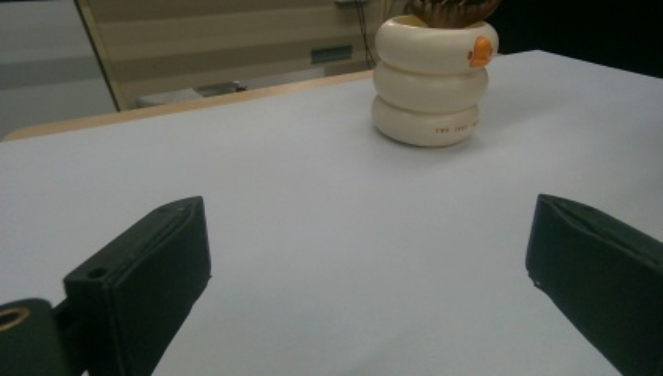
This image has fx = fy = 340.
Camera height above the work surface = 5.8 inches
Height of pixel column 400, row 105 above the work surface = 1.5 inches
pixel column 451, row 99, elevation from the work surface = 1.9 inches
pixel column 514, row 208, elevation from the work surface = 0.0 inches
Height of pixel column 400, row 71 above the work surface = 2.6 inches
